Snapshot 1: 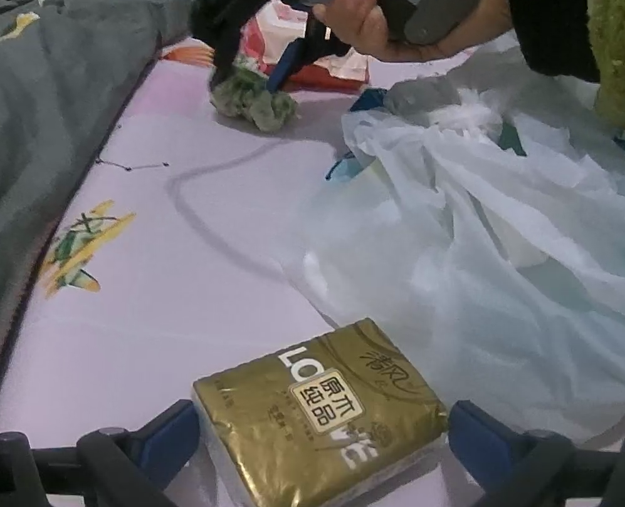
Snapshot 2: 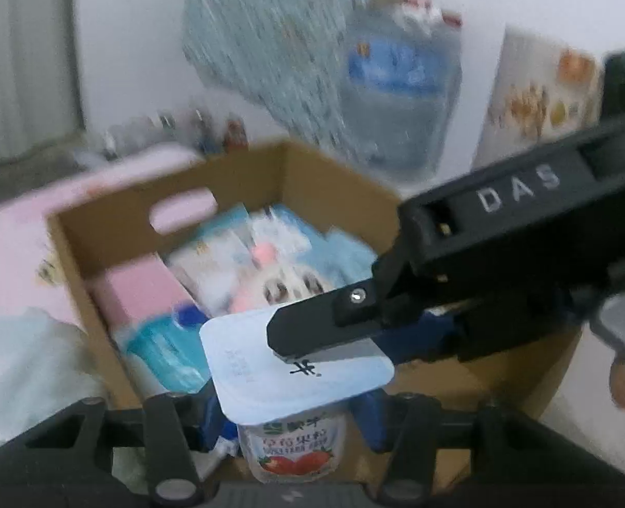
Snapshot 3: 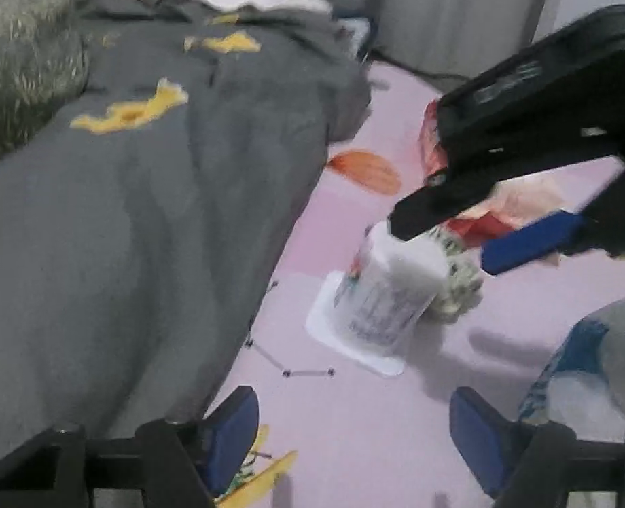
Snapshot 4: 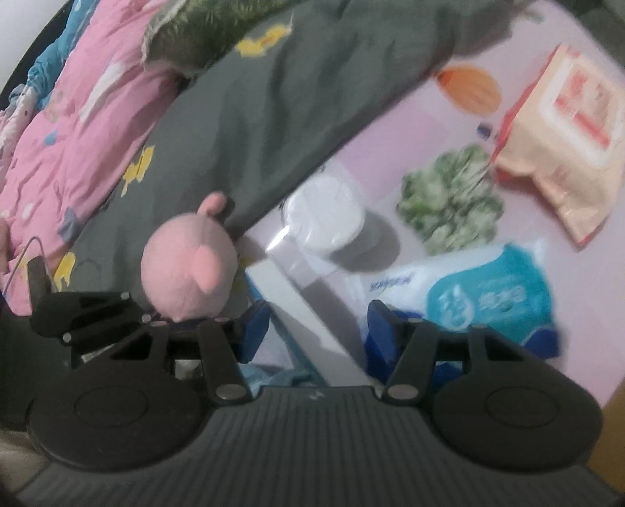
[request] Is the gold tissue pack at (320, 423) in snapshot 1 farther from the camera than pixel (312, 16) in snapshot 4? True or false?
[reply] False.
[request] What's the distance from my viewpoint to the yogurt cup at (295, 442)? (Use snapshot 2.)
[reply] 12.4 centimeters.
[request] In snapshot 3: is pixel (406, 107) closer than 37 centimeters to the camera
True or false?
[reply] False.
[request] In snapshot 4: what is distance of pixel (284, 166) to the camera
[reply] 24.0 centimeters.
